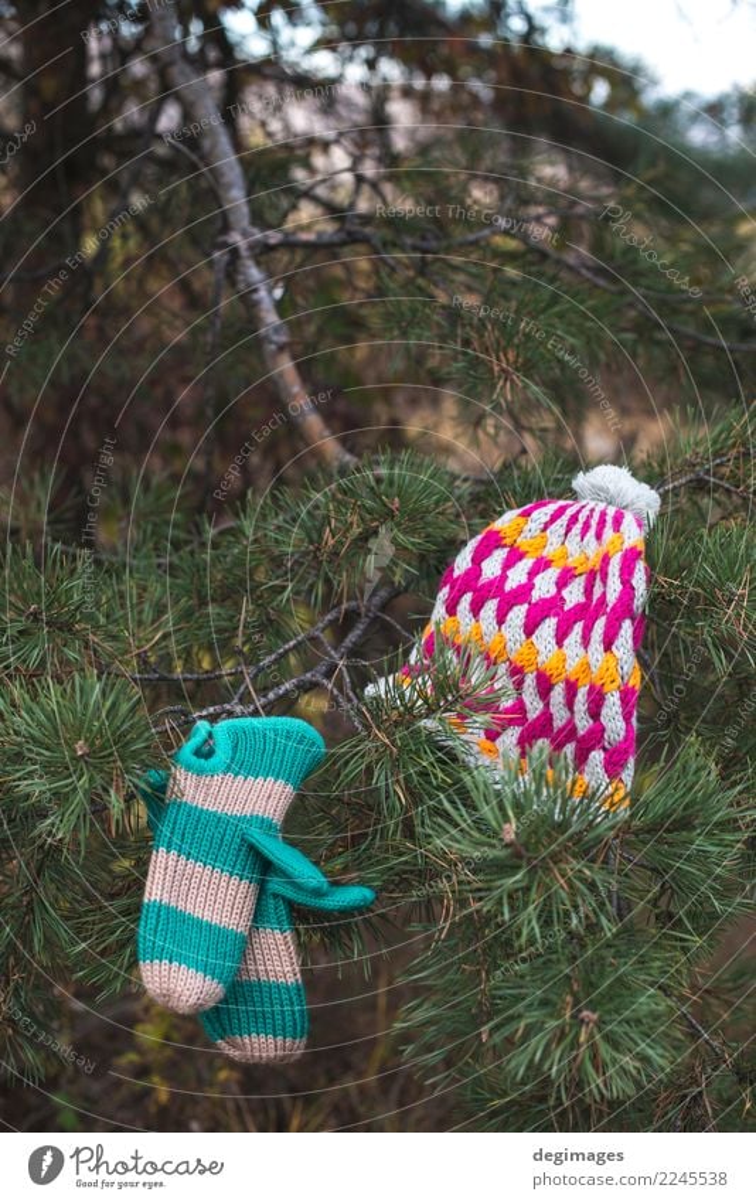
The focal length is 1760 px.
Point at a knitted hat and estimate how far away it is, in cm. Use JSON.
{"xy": [555, 630], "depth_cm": 128.4}
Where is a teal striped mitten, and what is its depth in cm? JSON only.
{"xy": [217, 851], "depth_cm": 126.4}
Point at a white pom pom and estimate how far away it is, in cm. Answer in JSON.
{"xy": [619, 491], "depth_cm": 136.2}
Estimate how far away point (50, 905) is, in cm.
130.5
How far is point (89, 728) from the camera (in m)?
1.199
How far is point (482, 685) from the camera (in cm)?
124.2
